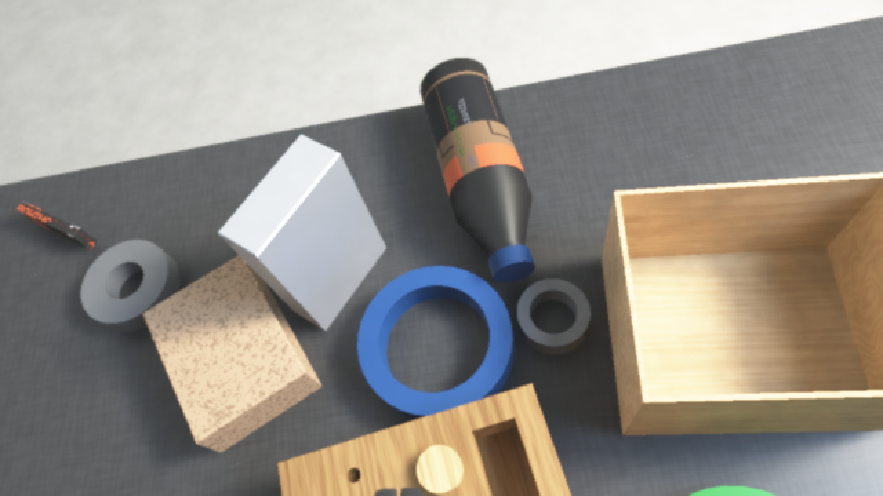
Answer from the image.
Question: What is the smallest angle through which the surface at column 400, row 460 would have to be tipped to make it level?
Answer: approx. 0°

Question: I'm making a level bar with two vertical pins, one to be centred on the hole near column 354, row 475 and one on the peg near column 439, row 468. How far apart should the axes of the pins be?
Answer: approx. 2 inches

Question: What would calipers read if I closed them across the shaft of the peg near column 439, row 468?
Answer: approx. 1 inch

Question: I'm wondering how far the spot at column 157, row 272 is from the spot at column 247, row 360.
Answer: approx. 5 inches

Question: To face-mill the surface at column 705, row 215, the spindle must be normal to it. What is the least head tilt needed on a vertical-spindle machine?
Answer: approx. 90°

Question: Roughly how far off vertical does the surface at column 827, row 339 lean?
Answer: approx. 90°

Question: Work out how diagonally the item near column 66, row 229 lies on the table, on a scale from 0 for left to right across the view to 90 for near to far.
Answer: approx. 27°

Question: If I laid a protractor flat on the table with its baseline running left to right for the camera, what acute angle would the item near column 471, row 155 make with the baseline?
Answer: approx. 77°

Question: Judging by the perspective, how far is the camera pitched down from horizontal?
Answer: approx. 62°

